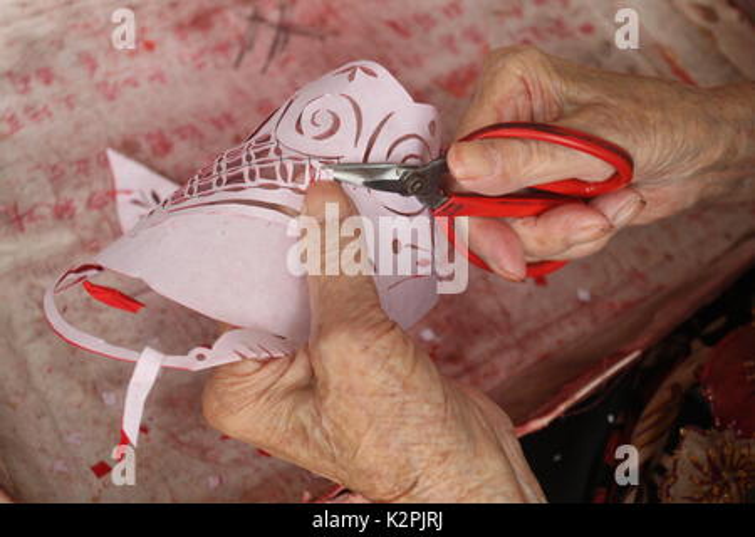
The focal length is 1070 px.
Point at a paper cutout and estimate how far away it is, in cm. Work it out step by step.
Pixel: (252, 220)
Endpoints: (84, 348), (430, 106)
Size in the image = sqrt((430 - 84)^2 + (348 - 106)^2) = 422 px
Real size: about 17.0 cm
Depth = focal length * real size / size in the image = 1070 * 17.0 / 422 = 43.1 cm
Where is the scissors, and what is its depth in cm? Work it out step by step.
Pixel: (505, 203)
Endpoints: (338, 180), (630, 173)
Size in the image = sqrt((630 - 338)^2 + (180 - 173)^2) = 292 px
Real size: about 11.8 cm
Depth = focal length * real size / size in the image = 1070 * 11.8 / 292 = 43.2 cm
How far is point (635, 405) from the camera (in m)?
0.559
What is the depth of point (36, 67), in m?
0.550
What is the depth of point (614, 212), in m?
0.458
